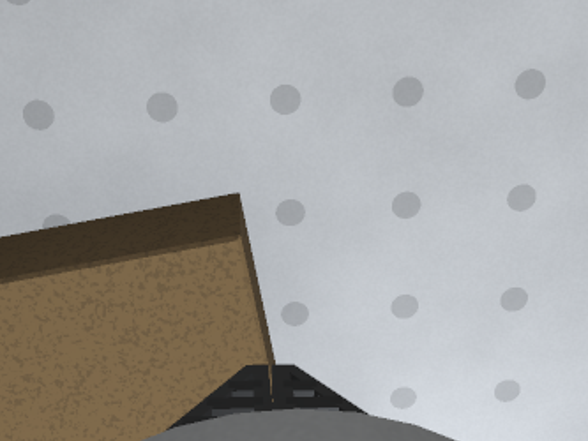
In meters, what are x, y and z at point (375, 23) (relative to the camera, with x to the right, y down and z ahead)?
(0.017, -0.040, 0.155)

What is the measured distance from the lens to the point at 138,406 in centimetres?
15.9

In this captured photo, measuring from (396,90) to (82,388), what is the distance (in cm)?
9.0

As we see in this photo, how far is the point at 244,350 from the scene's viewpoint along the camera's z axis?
15.6cm

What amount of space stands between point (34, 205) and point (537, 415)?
0.440 ft

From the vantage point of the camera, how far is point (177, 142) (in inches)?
6.36

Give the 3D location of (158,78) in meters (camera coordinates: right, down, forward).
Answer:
(-0.028, -0.030, 0.156)

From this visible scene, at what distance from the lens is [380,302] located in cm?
18.1

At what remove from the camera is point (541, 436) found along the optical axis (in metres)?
0.201

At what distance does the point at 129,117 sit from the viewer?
6.24 inches

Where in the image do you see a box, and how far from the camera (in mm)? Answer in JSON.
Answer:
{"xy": [20, 358], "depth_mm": 153}

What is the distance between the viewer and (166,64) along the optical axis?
6.09 inches

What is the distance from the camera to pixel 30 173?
0.162 meters
